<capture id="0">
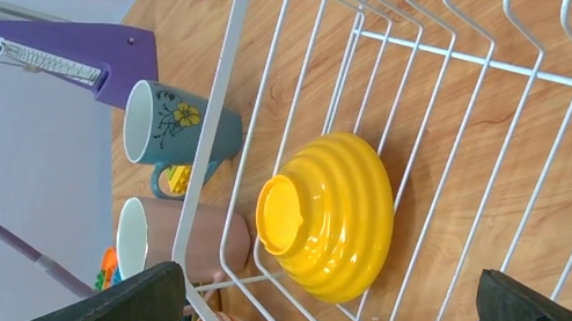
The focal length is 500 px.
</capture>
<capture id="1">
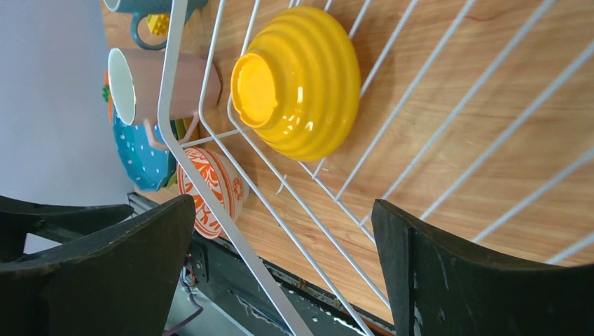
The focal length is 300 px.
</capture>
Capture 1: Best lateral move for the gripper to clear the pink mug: right.
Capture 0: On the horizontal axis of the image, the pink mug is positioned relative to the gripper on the left.
